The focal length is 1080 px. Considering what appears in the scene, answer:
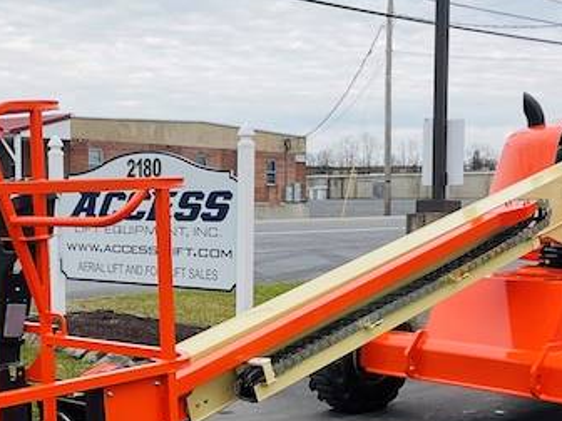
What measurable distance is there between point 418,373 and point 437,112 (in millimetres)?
6629

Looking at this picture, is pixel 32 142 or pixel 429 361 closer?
pixel 32 142

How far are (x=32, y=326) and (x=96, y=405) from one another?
48.6 inches

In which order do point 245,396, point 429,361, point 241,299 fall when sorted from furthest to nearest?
1. point 241,299
2. point 429,361
3. point 245,396

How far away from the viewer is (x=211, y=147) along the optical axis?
50838 millimetres

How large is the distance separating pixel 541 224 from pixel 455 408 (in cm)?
183

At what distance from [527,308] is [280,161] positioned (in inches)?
1996

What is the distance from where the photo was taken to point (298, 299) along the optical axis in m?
5.64

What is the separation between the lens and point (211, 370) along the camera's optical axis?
4806 millimetres

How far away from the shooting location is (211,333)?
512 cm

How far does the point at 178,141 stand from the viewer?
4925cm

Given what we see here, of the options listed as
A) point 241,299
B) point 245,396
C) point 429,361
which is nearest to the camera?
point 245,396

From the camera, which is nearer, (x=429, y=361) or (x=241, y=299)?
(x=429, y=361)

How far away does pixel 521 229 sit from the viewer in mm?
7165

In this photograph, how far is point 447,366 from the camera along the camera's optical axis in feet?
23.3

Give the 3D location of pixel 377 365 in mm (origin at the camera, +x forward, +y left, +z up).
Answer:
(7530, -675, -1087)

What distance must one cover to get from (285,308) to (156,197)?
1825 mm

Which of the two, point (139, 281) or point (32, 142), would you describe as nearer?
point (32, 142)

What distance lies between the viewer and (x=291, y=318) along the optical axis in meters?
5.42

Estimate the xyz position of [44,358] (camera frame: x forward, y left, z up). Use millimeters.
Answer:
(4664, 1038, -648)

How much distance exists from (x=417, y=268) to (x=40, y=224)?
3068 mm

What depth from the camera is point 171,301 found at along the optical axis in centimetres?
380

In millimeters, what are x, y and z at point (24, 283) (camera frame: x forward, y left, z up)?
(4340, 1043, -295)
